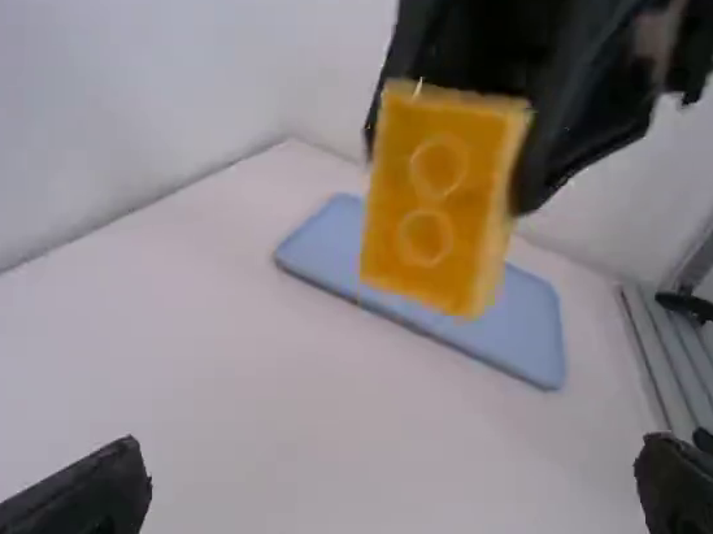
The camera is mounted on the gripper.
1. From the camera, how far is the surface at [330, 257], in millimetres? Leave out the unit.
650
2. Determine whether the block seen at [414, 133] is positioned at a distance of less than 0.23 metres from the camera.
yes
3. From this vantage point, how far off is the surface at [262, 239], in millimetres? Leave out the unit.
651
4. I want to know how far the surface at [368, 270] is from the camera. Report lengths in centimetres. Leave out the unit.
11.7
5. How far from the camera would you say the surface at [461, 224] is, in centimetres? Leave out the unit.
10.5
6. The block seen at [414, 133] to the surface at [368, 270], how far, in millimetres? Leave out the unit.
32
